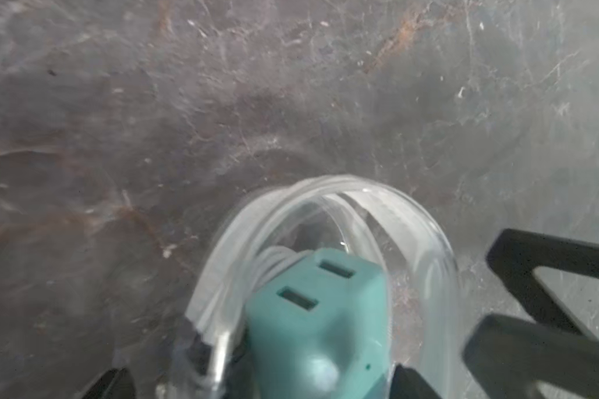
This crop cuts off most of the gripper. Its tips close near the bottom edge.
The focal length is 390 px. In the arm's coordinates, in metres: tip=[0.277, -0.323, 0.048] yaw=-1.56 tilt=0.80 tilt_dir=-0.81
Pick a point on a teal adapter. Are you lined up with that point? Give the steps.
Teal adapter: at (316, 347)
Where the gripper would land, going straight down: (227, 372)
Offset right in the picture ≈ 0.015 m
Offset up in the picture ≈ 0.009 m
Picture right, in the arm's axes = (cos(yaw), sin(yaw)) = (cos(-1.56), sin(-1.56)) = (0.011, -1.000)
Picture up, in the arm's axes = (-sin(yaw), cos(yaw)) = (1.000, 0.011)
Move = offset right × picture right + offset up × picture up = 0.015 × (0.011, -1.000) + 0.009 × (1.000, 0.011) = (0.009, -0.015) m
Goal = tip + move = (0.277, -0.323) + (0.009, -0.015) = (0.286, -0.338) m
Length of the move = √(0.009² + (-0.015)²) = 0.017 m
Lined up (within 0.02 m)? 0.017 < 0.02, so yes
